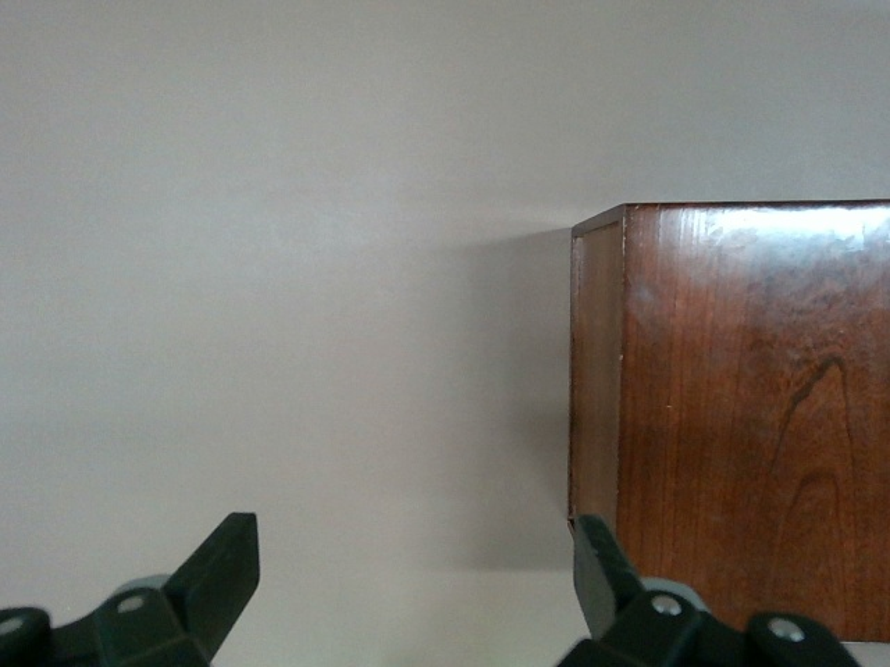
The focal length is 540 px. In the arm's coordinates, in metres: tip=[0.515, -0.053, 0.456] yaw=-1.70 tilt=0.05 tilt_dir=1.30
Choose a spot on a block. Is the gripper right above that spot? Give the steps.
Block: at (730, 448)
Where the gripper would land: (460, 360)
Offset right in the image ≈ 0.211 m
Offset up in the image ≈ -0.044 m
Image right, in the arm's axes = (cos(yaw), sin(yaw)) = (cos(-1.70), sin(-1.70)) = (-0.129, -0.992)
Image up, in the arm's axes = (-sin(yaw), cos(yaw)) = (0.992, -0.129)
Move = offset right · image right + offset up · image up = 0.211 · (-0.129, -0.992) + (-0.044) · (0.992, -0.129) = (-0.071, -0.204) m
New position = tip + move = (0.515, -0.053) + (-0.071, -0.204) = (0.444, -0.257) m
Length of the move = √((-0.071)² + (-0.204)²) = 0.216 m
Lined up (within 0.02 m)? 0.216 ≥ 0.02, so no
